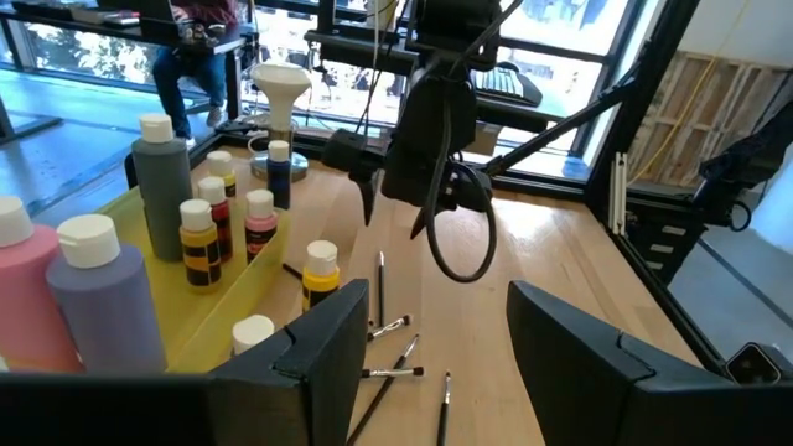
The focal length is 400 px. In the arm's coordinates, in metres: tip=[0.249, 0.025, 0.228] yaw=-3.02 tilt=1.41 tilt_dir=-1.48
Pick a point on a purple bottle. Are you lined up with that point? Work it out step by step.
Purple bottle: at (97, 279)
Where the gripper would land if it went straight down: below the image
Error right in the image ≈ -0.177 m
Error up in the image ≈ 0.105 m
Image right, in the arm's axes = (cos(yaw), sin(yaw)) = (cos(-3.02), sin(-3.02)) = (-0.993, -0.121)
Image up, in the arm's axes = (-sin(yaw), cos(yaw)) = (0.121, -0.993)
Move = error right × image right + error up × image up = -0.177 × (-0.993, -0.121) + 0.105 × (0.121, -0.993) = (0.188, -0.083) m
Target = tip + move = (0.249, 0.025) + (0.188, -0.083) = (0.437, -0.058) m
Distance to move = √(0.188² + (-0.083)²) = 0.206 m
Lined up (within 0.02 m)? 0.206 ≥ 0.02, so no
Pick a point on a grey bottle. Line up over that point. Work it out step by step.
Grey bottle: at (161, 160)
Where the gripper would land if it went straight down: below the image
Error right in the image ≈ -0.234 m
Error up in the image ≈ 0.294 m
Image right, in the arm's axes = (cos(yaw), sin(yaw)) = (cos(-3.02), sin(-3.02)) = (-0.993, -0.121)
Image up, in the arm's axes = (-sin(yaw), cos(yaw)) = (0.121, -0.993)
Move = error right × image right + error up × image up = -0.234 × (-0.993, -0.121) + 0.294 × (0.121, -0.993) = (0.268, -0.264) m
Target = tip + move = (0.249, 0.025) + (0.268, -0.264) = (0.517, -0.239) m
Distance to move = √(0.268² + (-0.264)²) = 0.376 m
Lined up already (within 0.02 m)? 0.376 ≥ 0.02, so no
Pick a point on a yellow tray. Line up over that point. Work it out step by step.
Yellow tray: at (200, 354)
Where the gripper would land if it went straight down: below the image
Error right in the image ≈ -0.136 m
Error up in the image ≈ 0.137 m
Image right, in the arm's axes = (cos(yaw), sin(yaw)) = (cos(-3.02), sin(-3.02)) = (-0.993, -0.121)
Image up, in the arm's axes = (-sin(yaw), cos(yaw)) = (0.121, -0.993)
Move = error right × image right + error up × image up = -0.136 × (-0.993, -0.121) + 0.137 × (0.121, -0.993) = (0.152, -0.120) m
Target = tip + move = (0.249, 0.025) + (0.152, -0.120) = (0.401, -0.095) m
Distance to move = √(0.152² + (-0.120)²) = 0.194 m
Lined up already (within 0.02 m)? 0.194 ≥ 0.02, so no
